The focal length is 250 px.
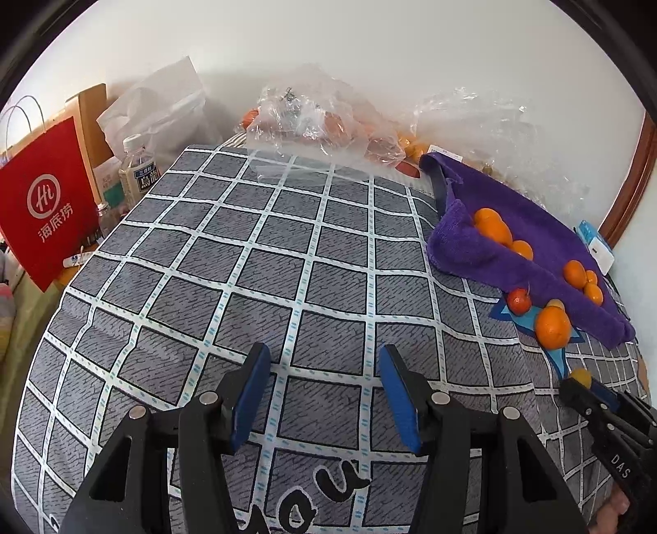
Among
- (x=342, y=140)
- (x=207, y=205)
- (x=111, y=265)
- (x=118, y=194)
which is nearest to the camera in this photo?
(x=111, y=265)

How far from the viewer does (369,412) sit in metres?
0.109

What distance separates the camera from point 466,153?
13.43 inches

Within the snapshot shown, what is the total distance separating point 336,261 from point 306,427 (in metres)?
0.107

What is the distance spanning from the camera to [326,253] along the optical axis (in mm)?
174

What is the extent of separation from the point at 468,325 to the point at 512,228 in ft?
0.718

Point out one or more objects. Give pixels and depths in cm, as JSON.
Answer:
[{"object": "checked cloth", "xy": [288, 263], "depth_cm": 16.2}]

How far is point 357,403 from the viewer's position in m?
0.111

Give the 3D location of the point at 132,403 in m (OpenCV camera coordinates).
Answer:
(-0.089, 0.054, 0.082)

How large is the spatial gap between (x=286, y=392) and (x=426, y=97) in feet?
1.493

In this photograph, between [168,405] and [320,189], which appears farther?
[320,189]

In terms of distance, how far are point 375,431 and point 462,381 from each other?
6.2 centimetres

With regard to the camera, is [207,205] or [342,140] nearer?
[207,205]

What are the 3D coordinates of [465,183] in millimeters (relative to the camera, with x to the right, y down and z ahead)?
(196, -142, 294)

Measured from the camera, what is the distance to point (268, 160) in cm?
23.2

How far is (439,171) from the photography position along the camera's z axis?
26.0cm

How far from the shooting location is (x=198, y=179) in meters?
0.205

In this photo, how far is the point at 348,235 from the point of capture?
191 millimetres
